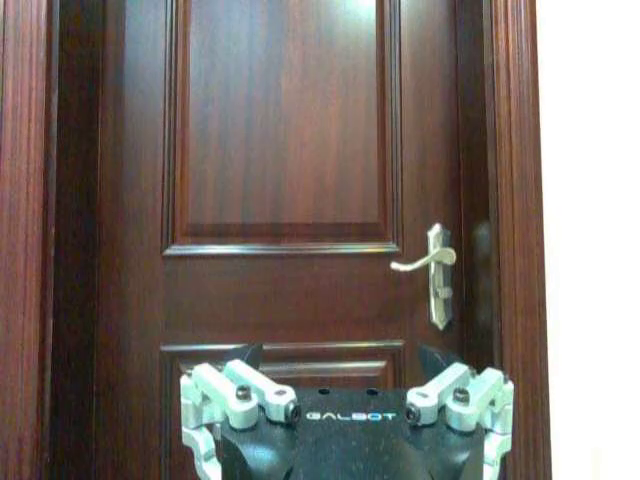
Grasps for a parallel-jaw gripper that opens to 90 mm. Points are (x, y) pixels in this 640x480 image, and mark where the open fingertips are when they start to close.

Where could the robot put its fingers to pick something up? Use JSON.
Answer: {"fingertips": [[417, 250], [419, 273]]}

